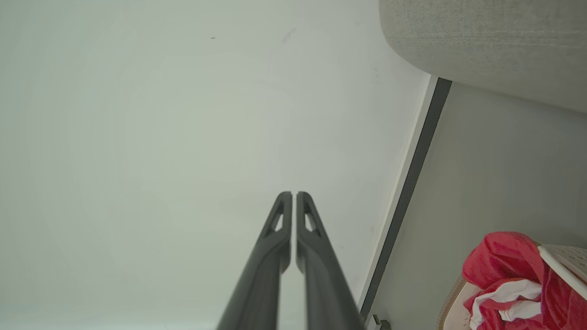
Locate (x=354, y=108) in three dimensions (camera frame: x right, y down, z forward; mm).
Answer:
(159, -146, 649)

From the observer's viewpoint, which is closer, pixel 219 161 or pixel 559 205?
pixel 559 205

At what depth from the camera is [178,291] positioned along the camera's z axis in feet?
2.857

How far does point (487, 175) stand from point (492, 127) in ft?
0.342

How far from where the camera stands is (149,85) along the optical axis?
1.891 ft

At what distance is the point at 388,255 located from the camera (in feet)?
2.919

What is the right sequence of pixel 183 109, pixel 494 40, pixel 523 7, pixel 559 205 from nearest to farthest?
pixel 523 7
pixel 494 40
pixel 559 205
pixel 183 109

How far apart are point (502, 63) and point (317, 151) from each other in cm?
51.0

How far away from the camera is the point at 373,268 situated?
0.905 m

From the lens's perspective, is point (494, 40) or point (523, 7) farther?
point (494, 40)

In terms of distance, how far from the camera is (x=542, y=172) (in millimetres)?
411

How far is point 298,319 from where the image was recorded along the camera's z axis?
972 millimetres

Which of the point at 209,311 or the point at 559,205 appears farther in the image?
the point at 209,311

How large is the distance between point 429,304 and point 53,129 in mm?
1100

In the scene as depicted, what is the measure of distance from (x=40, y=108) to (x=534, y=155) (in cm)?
105.1

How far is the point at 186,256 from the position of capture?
80.4 centimetres

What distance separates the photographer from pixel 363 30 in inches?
22.58

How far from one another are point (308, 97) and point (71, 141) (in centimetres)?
60.1

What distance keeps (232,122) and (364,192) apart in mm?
442

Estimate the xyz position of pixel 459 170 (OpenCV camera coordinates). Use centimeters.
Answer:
(41.5, 1.3, 60.2)

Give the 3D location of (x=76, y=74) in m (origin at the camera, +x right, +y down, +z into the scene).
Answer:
(-0.482, -0.202, 0.548)

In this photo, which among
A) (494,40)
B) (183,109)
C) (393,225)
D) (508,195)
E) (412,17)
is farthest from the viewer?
(393,225)

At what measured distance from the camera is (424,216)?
0.720 m
